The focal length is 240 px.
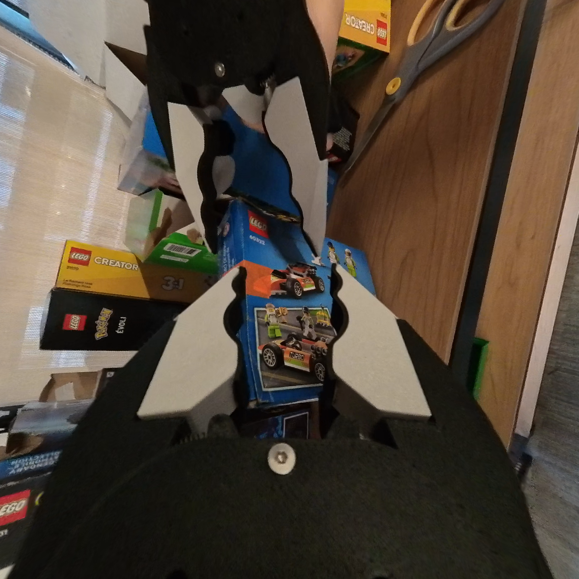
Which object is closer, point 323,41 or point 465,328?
point 323,41

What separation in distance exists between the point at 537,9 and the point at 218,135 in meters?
0.31

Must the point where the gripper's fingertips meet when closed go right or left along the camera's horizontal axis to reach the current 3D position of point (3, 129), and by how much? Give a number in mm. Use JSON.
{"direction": "left", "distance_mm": 521}

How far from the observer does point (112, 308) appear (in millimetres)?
324

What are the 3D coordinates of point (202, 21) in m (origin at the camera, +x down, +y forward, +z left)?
(-0.132, 0.120, 0.043)

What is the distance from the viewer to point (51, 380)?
0.41 m

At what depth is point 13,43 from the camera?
418 mm

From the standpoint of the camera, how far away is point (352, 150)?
12.28 inches

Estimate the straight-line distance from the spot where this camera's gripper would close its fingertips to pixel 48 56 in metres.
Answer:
0.66

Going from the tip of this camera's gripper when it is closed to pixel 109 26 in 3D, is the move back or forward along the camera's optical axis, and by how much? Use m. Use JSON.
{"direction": "forward", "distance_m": 0.218}

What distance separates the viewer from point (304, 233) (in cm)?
16.6

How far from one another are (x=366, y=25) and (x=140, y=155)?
27.9 centimetres

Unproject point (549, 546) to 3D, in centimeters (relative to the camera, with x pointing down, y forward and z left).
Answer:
(92.9, 87.7, -94.0)

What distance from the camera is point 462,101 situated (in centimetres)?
22.3

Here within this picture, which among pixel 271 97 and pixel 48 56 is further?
pixel 48 56

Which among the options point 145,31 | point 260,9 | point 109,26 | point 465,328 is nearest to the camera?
point 260,9

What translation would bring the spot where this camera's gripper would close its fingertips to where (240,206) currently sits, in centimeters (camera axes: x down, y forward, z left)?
(-4.7, 2.5, 3.5)

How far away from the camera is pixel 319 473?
0.05 meters

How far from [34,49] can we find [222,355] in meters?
0.71

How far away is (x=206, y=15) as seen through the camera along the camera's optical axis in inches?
4.67

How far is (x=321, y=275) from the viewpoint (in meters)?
0.21

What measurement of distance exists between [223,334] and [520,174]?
820mm

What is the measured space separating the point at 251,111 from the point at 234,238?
0.271 feet

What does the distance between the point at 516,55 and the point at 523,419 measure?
3.941ft

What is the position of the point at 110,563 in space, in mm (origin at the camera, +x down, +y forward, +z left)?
(43, 38, 28)

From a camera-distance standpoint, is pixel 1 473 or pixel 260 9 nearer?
pixel 260 9

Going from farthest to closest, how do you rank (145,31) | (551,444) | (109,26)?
(551,444)
(109,26)
(145,31)
